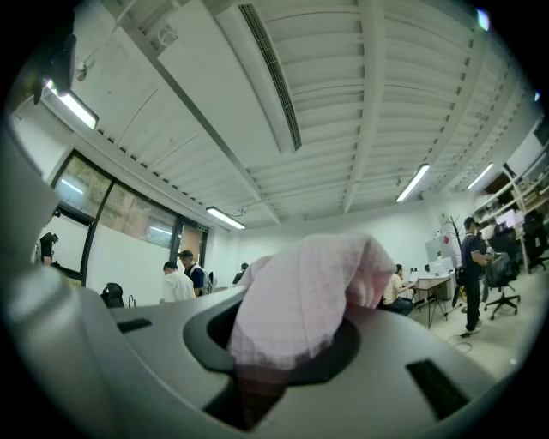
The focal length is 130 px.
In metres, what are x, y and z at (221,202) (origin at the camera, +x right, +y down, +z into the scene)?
(-1.224, -0.374, 2.893)

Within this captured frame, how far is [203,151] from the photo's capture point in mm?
1587

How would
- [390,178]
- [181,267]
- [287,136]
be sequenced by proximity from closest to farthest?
[287,136] → [390,178] → [181,267]

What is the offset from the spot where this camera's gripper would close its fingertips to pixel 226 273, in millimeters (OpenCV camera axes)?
(-1356, 1509, 3356)

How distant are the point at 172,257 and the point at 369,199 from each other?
16.247 ft

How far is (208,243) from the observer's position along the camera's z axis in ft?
10.968

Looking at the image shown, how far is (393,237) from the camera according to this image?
2583 mm

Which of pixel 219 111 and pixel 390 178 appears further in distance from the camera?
pixel 390 178

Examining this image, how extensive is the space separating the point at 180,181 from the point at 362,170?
3.174 m

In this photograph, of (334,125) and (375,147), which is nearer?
(334,125)

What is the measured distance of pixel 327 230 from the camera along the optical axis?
3.245m

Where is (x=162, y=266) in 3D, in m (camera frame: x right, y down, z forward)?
(-2.406, 1.022, 2.200)

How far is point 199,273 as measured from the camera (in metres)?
1.729

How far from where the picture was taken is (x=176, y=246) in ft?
8.426

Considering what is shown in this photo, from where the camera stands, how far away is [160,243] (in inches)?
89.28

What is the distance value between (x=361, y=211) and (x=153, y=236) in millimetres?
5002

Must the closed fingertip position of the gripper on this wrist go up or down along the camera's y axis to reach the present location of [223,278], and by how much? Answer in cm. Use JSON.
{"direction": "down", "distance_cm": 161.2}

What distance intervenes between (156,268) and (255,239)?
259.9 cm

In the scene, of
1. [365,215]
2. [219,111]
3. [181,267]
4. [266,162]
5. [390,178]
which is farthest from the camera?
[365,215]

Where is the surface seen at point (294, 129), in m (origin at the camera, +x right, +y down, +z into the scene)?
(0.199, -0.872, 1.121)

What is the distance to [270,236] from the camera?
3.677 m

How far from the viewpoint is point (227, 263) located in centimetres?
357.7

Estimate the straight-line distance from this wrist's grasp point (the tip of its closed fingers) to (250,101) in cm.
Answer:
126.1

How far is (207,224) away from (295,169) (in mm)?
2735

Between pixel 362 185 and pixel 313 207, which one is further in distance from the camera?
pixel 313 207

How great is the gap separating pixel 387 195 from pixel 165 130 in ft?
15.249

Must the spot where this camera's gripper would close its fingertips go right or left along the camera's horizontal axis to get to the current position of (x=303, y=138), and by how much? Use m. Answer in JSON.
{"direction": "right", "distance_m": 0.380}
